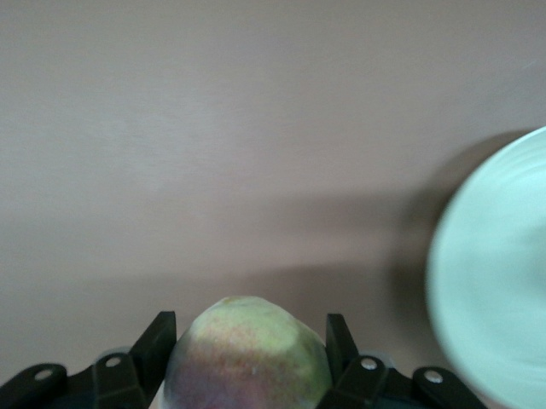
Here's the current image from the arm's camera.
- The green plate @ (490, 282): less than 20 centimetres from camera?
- no
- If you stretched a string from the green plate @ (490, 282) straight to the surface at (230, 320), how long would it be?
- about 22.0 centimetres
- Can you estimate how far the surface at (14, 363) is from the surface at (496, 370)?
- about 40.4 centimetres
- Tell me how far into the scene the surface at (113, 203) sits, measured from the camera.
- about 27.1 centimetres
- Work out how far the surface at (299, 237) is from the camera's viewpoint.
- about 26.9 centimetres
